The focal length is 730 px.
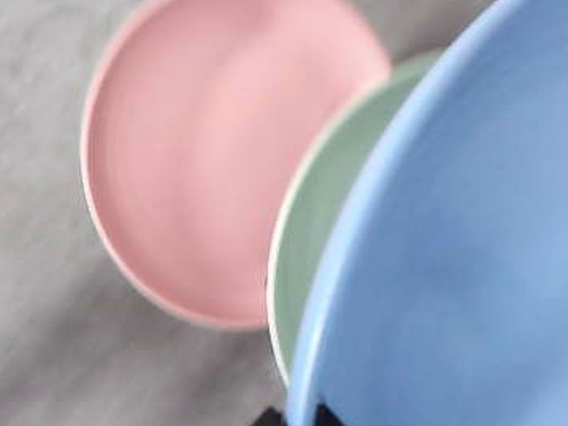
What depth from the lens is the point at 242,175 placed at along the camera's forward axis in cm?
44.0

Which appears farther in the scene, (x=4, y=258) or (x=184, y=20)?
(x=4, y=258)

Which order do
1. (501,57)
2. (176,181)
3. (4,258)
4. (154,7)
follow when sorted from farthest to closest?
(4,258), (176,181), (154,7), (501,57)

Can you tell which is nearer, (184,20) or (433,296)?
(433,296)

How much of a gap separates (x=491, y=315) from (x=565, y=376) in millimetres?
31

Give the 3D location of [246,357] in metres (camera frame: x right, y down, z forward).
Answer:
(-0.025, 0.094, 0.467)

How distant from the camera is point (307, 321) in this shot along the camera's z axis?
11.0cm

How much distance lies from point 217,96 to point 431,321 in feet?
1.010

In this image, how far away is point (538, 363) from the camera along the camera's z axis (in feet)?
0.555

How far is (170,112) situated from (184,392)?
0.182 meters

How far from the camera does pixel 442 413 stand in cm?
15.6

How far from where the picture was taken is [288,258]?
0.305 m

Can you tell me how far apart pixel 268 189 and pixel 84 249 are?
0.638 ft

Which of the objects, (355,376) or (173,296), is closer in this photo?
(355,376)

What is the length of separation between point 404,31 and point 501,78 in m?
0.418

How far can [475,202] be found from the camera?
14.9cm

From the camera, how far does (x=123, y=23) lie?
672 millimetres

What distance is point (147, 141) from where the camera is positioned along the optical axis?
42.2 centimetres

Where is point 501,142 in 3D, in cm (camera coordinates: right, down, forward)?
(4.4, -1.4, 14.7)

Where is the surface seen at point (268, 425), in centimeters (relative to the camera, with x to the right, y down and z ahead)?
(-0.2, 3.3, 11.1)

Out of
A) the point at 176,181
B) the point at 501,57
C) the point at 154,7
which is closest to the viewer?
the point at 501,57

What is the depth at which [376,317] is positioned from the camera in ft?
0.457

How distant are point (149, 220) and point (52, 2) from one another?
40.1 centimetres
